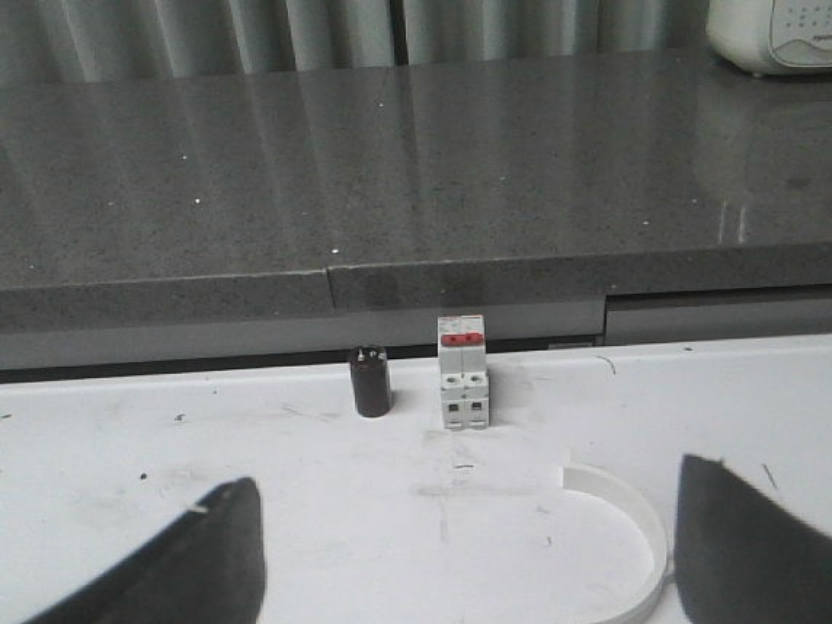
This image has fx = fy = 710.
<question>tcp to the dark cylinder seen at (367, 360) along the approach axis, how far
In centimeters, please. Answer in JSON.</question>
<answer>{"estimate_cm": 39.8}</answer>
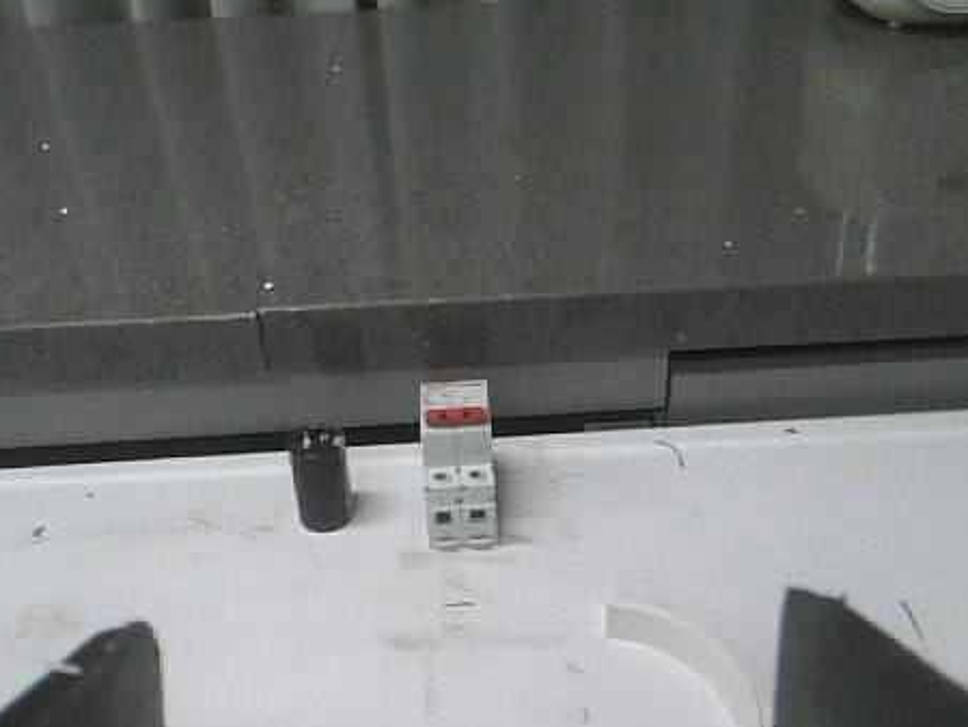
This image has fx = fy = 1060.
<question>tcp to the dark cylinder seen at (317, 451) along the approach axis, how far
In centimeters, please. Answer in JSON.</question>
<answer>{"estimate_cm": 39.6}</answer>
